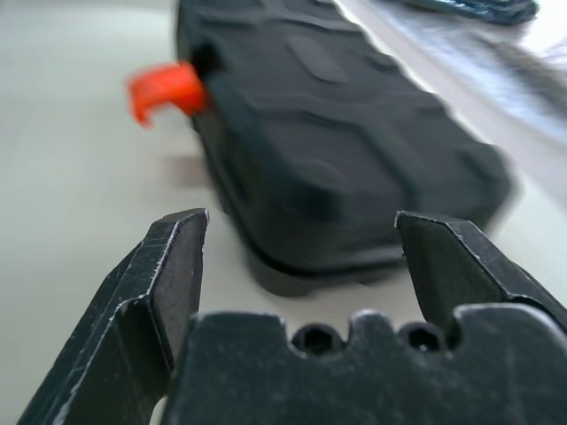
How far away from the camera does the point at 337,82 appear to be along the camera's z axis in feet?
0.62

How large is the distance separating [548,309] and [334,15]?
252 mm

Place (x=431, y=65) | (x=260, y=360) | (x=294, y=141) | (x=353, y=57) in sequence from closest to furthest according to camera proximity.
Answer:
(x=260, y=360)
(x=294, y=141)
(x=353, y=57)
(x=431, y=65)

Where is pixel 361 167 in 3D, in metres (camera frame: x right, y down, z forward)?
(0.034, -0.018, 0.149)

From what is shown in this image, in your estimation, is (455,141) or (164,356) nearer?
(164,356)

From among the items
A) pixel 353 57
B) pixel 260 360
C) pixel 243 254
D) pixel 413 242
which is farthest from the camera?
pixel 353 57

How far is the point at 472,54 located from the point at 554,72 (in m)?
0.09

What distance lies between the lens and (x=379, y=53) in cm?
22.6

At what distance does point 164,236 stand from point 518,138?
1.112 ft

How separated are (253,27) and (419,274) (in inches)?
7.08

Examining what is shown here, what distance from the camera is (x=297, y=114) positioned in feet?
0.53

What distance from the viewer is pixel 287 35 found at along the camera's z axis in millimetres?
213

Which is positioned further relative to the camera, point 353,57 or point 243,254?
point 353,57

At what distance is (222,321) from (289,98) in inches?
5.34

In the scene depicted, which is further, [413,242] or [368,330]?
[413,242]

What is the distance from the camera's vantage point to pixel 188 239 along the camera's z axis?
0.272ft

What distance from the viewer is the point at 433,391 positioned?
0.04m

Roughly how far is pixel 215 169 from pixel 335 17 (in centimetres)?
15.6

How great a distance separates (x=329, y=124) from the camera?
0.534ft

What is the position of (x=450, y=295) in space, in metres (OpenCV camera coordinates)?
(0.037, 0.018, 0.076)

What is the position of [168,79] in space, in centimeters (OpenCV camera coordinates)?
(-5.7, -6.7, 18.0)

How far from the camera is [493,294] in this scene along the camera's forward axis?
0.203ft

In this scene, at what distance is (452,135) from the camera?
7.20 inches
